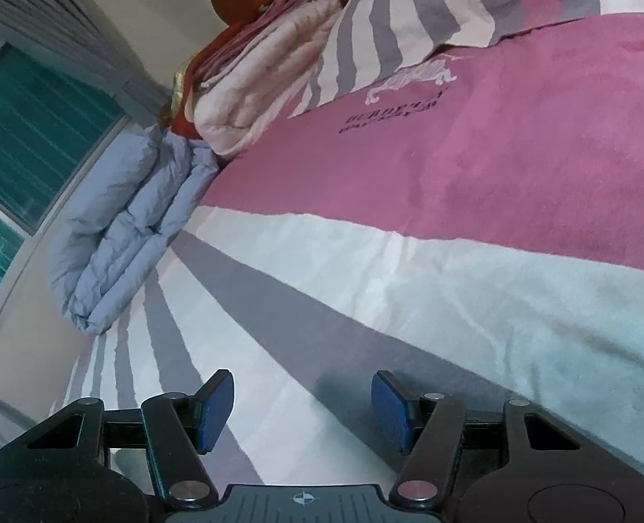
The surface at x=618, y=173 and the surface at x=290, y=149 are 469 mm apart.
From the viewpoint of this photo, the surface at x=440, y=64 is 376 mm away.
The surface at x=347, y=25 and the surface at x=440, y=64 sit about 254 mm from each other.
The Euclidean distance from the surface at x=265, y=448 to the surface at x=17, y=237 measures 1826 mm.
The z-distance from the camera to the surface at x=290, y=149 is 555 mm.
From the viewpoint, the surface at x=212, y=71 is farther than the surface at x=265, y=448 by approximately 579 mm.
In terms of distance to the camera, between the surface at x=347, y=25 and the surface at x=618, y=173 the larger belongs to the surface at x=347, y=25.
